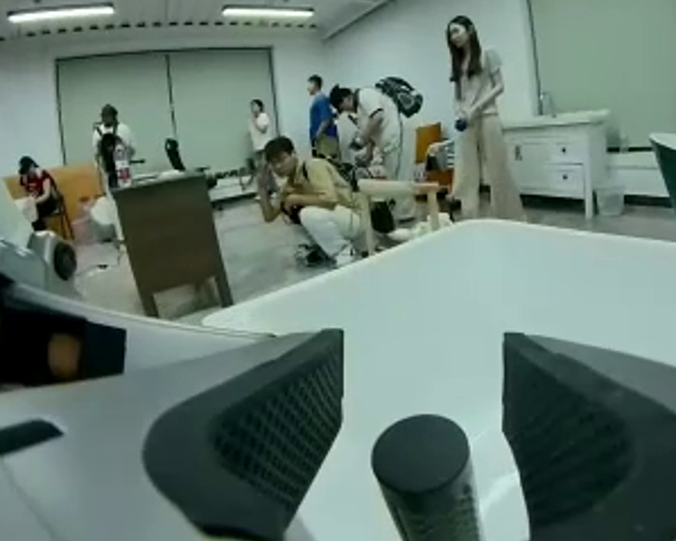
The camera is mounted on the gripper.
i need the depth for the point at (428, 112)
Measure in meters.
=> Around 3.833 meters.
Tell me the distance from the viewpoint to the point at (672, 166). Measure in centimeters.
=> 98.6 centimeters, roughly.
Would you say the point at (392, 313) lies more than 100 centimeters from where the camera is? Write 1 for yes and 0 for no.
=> 0
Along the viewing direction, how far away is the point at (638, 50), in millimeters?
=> 1639 millimeters.
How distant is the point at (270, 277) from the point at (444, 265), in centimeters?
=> 169.6 centimeters
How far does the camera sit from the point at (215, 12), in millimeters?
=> 3864 millimeters, roughly.
